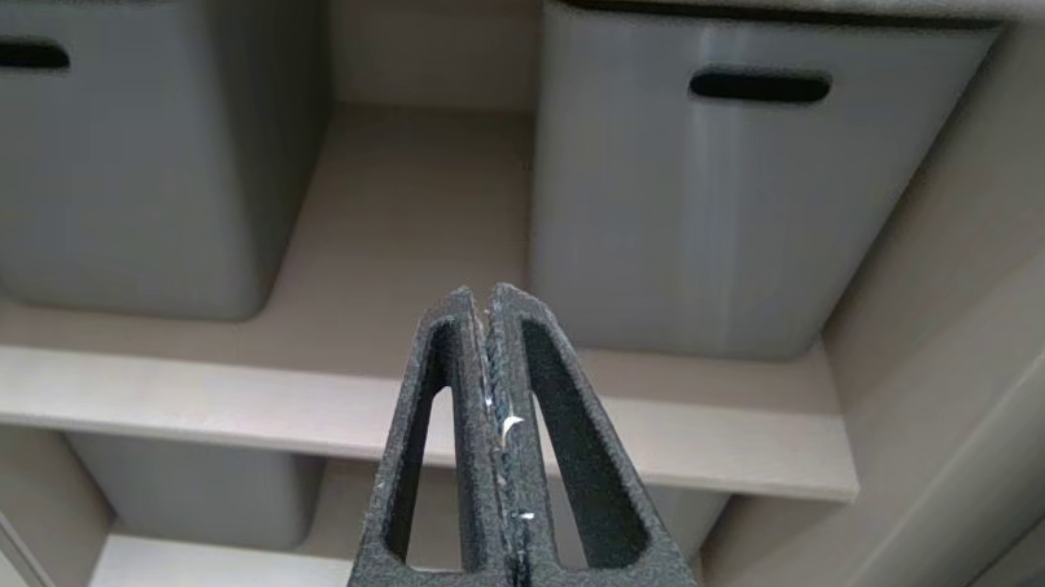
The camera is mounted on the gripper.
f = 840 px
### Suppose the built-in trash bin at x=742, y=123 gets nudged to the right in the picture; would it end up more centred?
no

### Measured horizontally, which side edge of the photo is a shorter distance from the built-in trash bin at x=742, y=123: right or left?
right

